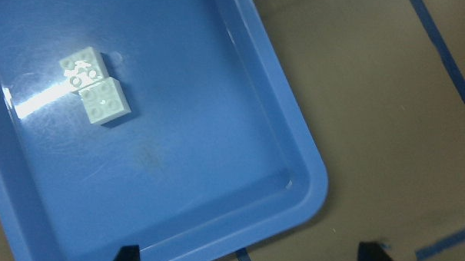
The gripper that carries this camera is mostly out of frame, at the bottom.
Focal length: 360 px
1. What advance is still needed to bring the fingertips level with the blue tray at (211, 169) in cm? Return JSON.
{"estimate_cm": 16.0}
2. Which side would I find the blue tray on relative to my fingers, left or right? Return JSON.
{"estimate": "left"}
